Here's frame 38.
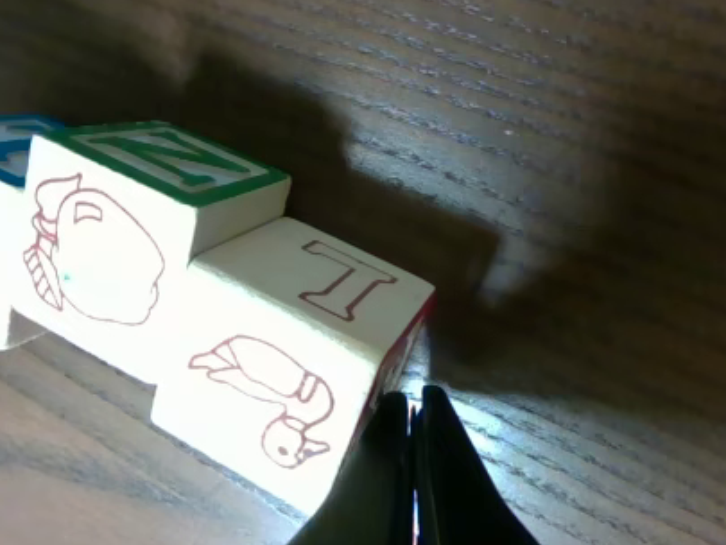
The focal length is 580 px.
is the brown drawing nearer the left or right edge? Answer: left
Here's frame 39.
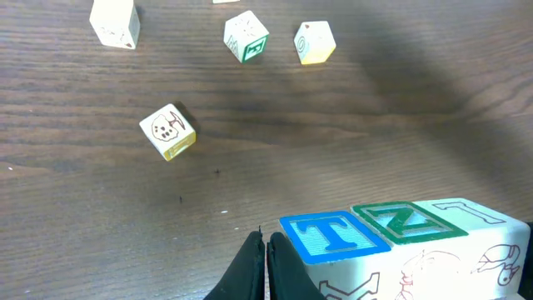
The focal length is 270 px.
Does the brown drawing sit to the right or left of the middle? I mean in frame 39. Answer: right
